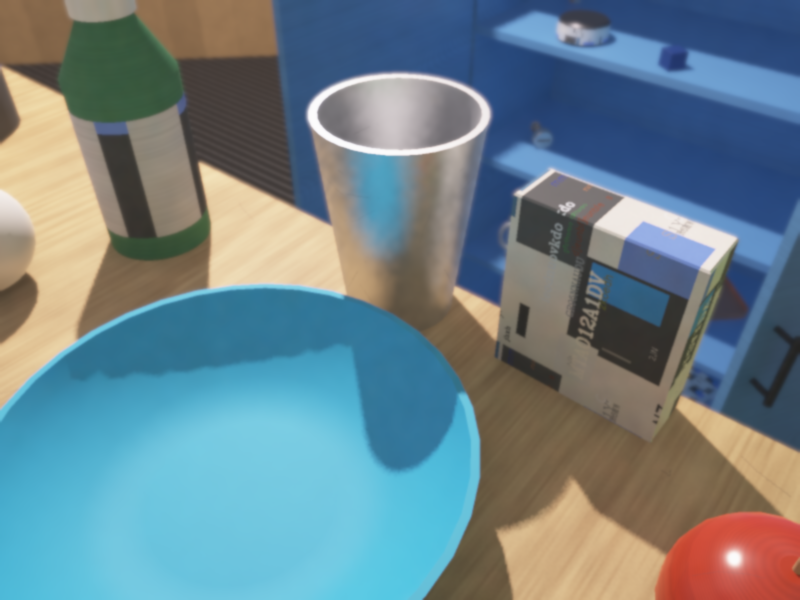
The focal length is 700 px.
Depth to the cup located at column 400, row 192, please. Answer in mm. approximately 278 mm
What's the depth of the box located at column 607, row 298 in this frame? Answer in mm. approximately 265 mm
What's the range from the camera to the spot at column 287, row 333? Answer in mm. approximately 310 mm
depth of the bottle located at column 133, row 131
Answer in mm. approximately 337 mm
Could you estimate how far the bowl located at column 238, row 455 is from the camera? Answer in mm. approximately 280 mm
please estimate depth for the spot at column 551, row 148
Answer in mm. approximately 1395 mm
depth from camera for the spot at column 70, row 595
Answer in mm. approximately 226 mm
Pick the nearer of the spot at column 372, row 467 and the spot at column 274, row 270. the spot at column 372, row 467
